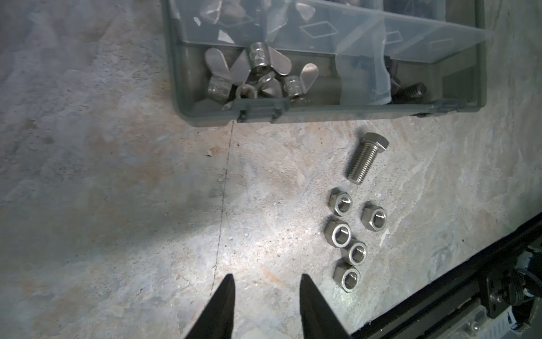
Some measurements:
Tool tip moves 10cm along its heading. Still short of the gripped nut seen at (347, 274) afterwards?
no

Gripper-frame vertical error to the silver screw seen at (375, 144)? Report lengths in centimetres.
up: 2.6cm

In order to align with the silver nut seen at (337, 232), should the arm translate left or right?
right

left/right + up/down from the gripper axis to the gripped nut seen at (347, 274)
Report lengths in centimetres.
right: 8.7cm; down: 9.3cm

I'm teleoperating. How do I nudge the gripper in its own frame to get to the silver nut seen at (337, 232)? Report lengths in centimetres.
right: 7.6cm; down: 5.4cm; forward: 9.1cm

